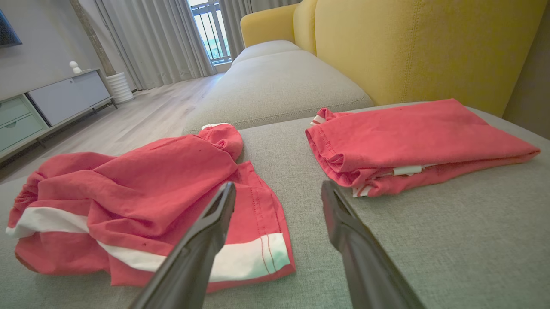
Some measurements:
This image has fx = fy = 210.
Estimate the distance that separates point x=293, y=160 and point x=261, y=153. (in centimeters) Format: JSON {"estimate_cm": 5.1}
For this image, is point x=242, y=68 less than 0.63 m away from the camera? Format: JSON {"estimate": false}
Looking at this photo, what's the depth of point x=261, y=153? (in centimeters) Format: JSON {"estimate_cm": 29.5}
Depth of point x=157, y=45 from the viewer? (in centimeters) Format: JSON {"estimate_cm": 316.2}
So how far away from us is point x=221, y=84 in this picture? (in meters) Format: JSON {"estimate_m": 0.851}
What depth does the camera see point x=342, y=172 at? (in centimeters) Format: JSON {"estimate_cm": 21.0}
